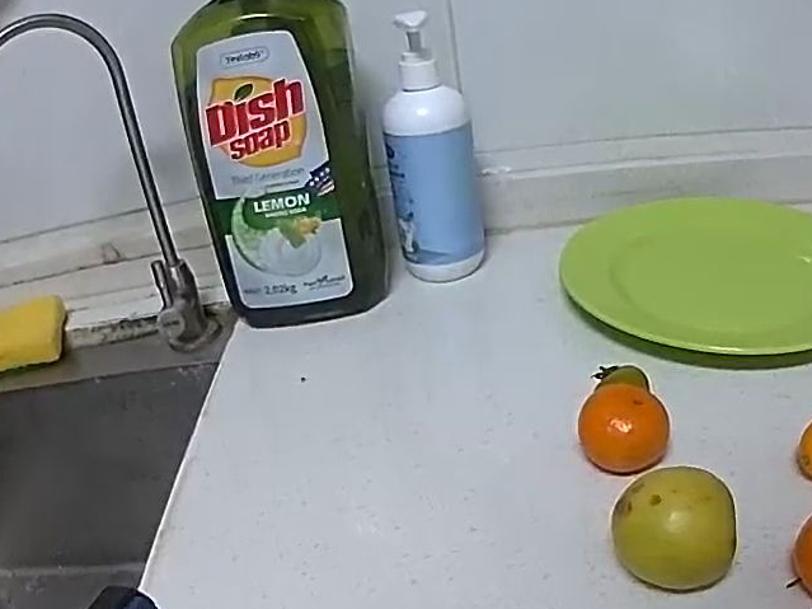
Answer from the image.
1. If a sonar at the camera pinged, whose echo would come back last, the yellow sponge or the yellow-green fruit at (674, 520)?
the yellow sponge
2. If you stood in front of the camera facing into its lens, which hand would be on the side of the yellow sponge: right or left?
right
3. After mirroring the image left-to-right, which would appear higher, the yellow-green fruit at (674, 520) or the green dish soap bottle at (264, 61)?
the green dish soap bottle
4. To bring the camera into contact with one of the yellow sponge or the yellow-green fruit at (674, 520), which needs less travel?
the yellow-green fruit
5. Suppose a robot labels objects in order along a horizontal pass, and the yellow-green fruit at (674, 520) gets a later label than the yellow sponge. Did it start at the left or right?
left
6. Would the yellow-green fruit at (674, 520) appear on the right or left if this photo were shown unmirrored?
right
